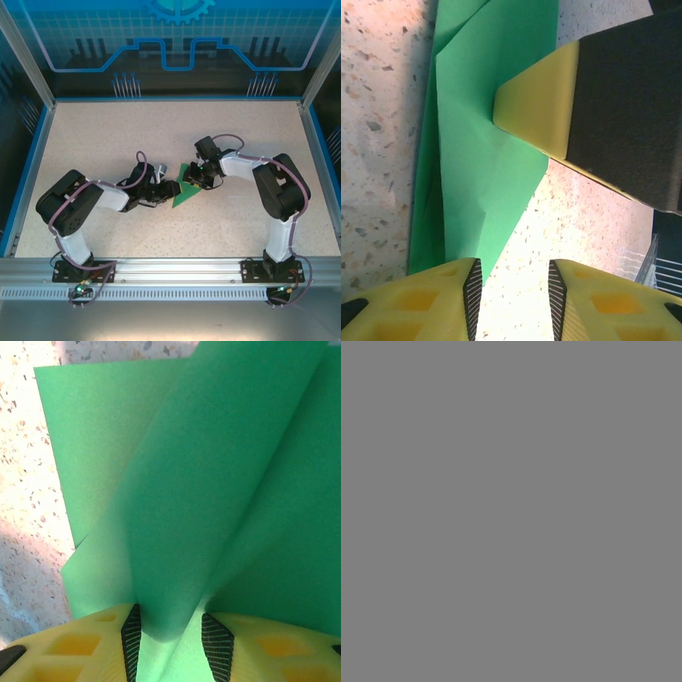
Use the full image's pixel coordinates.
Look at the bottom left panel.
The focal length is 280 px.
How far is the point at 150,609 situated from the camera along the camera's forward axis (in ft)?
0.31

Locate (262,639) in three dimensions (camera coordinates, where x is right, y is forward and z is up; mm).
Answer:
(22, 67, -31)

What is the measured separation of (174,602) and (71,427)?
65mm

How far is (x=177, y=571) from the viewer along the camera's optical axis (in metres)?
0.08

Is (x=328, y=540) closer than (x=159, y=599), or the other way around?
(x=328, y=540)

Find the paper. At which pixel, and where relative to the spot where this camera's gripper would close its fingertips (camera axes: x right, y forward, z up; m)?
[216, 483], offset (0.008, -0.025, 0.042)

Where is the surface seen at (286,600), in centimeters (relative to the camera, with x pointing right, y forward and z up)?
(3.0, 7.1, -2.3)

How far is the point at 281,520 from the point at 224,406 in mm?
29

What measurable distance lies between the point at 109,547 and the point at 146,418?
0.150ft

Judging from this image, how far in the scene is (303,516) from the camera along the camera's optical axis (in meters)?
0.06

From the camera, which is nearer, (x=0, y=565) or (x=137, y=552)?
(x=137, y=552)

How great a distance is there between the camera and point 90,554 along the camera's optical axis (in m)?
0.10

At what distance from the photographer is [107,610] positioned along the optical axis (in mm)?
83

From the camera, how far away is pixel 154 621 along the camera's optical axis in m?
0.10

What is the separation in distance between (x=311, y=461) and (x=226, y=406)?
0.02 metres

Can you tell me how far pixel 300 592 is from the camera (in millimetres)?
68

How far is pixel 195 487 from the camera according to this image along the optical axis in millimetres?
71

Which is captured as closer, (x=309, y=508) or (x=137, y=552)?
(x=309, y=508)
